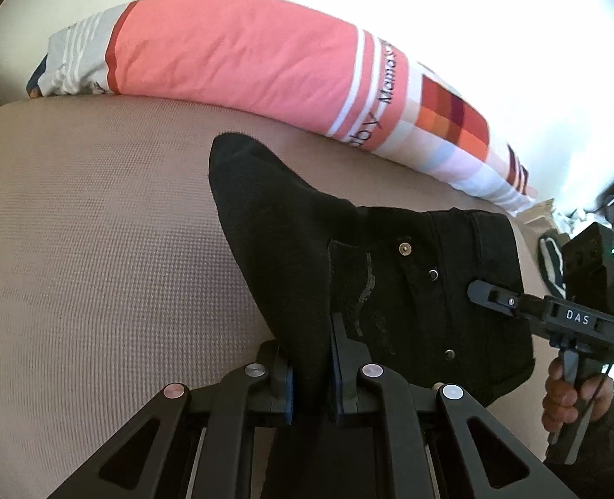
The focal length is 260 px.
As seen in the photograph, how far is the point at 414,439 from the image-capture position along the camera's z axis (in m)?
0.047

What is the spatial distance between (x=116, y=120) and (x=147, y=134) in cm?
5.2

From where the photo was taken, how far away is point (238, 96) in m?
0.266

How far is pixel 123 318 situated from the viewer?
141mm

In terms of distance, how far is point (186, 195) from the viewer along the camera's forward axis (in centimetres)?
20.9

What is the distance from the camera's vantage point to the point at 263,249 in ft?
0.342

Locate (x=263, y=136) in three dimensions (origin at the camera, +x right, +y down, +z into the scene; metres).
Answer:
(-0.052, -0.133, 0.288)

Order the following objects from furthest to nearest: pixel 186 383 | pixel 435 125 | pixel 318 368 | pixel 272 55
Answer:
pixel 435 125 → pixel 272 55 → pixel 186 383 → pixel 318 368

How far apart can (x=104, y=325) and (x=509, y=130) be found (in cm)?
72.2

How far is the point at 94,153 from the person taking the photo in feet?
0.603

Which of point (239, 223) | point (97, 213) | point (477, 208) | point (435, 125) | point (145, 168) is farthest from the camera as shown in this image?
point (477, 208)

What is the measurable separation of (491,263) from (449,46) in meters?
0.356

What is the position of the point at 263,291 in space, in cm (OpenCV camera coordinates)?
(-1.7, 1.6, 10.1)

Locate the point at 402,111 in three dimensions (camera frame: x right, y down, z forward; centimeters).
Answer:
(12.0, -17.4, 28.7)

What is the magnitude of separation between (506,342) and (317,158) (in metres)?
0.280

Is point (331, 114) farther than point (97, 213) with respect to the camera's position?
Yes

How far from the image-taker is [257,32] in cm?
21.4

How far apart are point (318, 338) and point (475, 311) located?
5.77 inches

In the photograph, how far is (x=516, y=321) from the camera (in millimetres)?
159

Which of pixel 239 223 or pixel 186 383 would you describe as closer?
pixel 239 223

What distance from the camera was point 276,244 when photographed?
0.345 ft

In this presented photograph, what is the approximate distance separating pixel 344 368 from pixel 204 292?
5.12 inches
